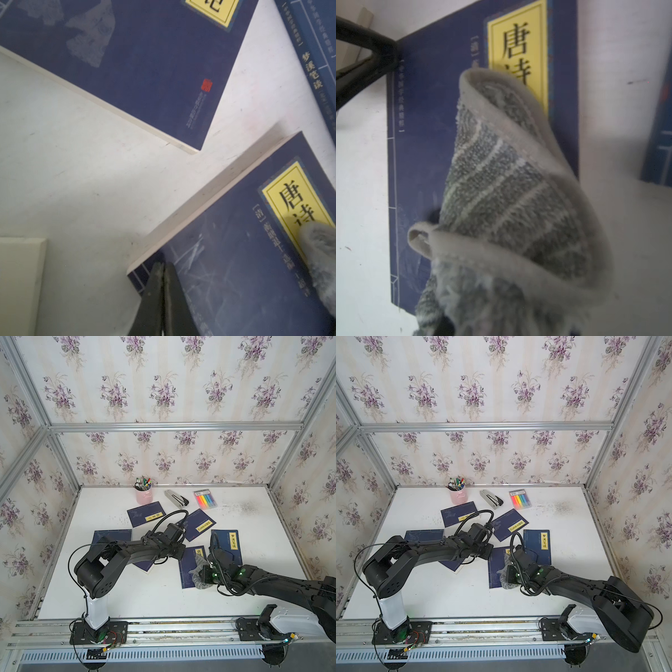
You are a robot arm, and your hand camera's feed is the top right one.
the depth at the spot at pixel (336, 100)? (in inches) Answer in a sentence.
The spot at pixel (336, 100) appears at a camera distance of 3.8 in.
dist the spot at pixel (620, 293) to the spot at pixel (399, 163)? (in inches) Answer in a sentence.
Between the spot at pixel (620, 293) and the spot at pixel (399, 163), the distance is 5.8 in.
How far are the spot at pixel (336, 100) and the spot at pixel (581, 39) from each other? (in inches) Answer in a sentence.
The spot at pixel (581, 39) lies at a distance from the spot at pixel (336, 100) of about 5.3 in.
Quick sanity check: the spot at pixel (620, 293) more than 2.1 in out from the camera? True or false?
True.
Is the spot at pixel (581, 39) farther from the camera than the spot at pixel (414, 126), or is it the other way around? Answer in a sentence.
Comparing the spot at pixel (414, 126) and the spot at pixel (581, 39), the more distant object is the spot at pixel (414, 126).
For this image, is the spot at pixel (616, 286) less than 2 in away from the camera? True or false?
False.
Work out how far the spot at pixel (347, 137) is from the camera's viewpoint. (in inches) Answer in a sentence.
The estimated depth of the spot at pixel (347, 137) from the camera is 5.9 in.
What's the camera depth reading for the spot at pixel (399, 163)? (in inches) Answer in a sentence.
Along the camera's viewing axis, the spot at pixel (399, 163) is 5.2 in out.
